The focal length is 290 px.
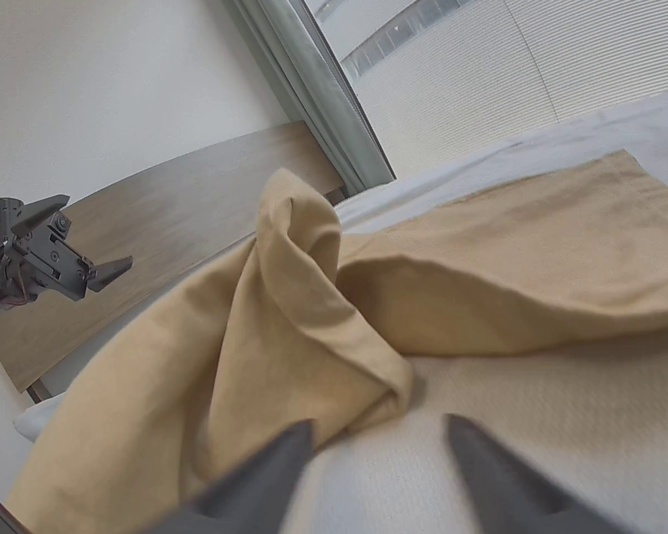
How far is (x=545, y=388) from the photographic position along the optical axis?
0.219 feet

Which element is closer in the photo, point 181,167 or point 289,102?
point 181,167

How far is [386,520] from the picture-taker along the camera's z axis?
60 millimetres

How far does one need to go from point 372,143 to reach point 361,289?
1245mm

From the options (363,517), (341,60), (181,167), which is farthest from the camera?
(341,60)

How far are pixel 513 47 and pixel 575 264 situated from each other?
1089 mm

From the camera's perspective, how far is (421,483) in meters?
0.07

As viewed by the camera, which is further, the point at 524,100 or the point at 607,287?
the point at 524,100

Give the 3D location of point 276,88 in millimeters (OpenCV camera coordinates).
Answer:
(-311, -886, 1308)

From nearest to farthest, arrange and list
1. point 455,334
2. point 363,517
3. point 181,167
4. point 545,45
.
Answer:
1. point 363,517
2. point 455,334
3. point 545,45
4. point 181,167

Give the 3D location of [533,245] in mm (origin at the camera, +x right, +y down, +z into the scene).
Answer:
(111, -13, 136)

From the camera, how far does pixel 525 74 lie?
2.411ft

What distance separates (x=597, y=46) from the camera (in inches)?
20.48

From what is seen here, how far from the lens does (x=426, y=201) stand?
1.299ft

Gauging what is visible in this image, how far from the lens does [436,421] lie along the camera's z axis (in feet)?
0.27

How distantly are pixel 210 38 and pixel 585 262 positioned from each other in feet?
5.64

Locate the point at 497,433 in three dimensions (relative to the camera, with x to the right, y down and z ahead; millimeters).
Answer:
(47, 50, 68)

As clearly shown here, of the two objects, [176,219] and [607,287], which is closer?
[607,287]

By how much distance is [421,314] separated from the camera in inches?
4.19

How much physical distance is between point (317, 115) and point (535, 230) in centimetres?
131.9

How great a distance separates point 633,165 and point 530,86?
0.93m

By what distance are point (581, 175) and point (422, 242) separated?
0.14 m

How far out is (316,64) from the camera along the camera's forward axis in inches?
44.00
